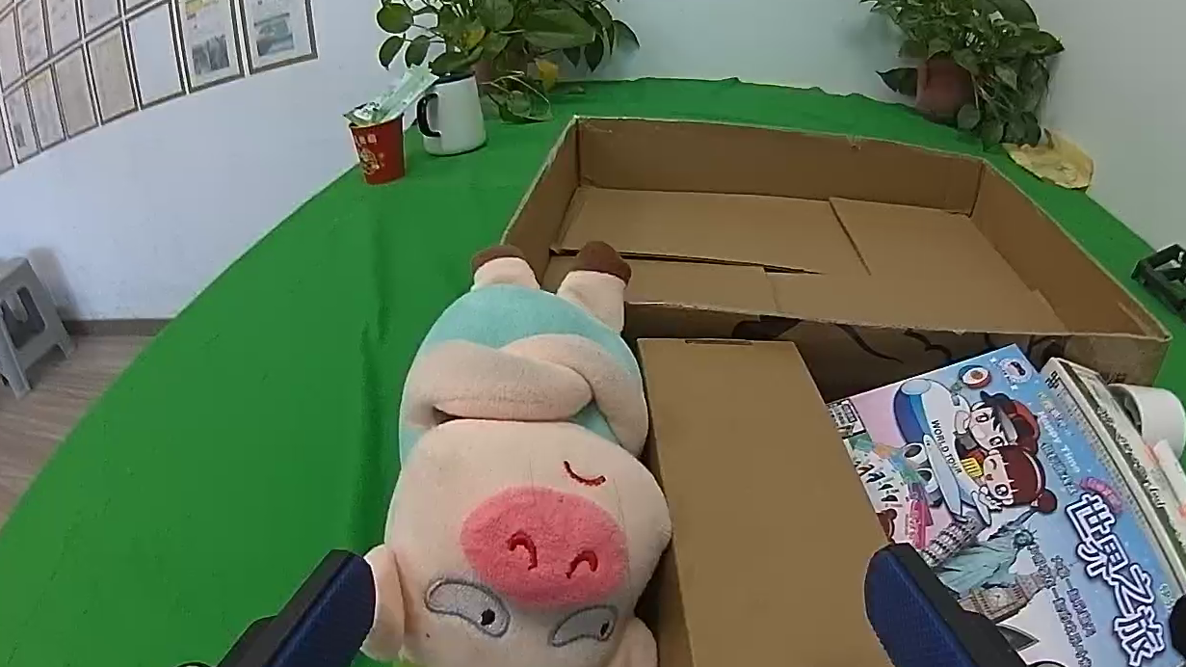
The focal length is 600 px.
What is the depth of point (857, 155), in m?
0.532
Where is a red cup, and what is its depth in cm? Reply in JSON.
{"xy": [378, 146], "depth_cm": 64.1}
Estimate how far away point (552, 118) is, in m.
0.885
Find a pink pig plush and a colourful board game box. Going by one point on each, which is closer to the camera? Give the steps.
Pink pig plush: pixel (528, 528), depth: about 14.5 cm
Colourful board game box: pixel (983, 467), depth: about 21.1 cm
Compare the depths: 14.5 < 21.1
Closer: pink pig plush
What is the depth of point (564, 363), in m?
0.198
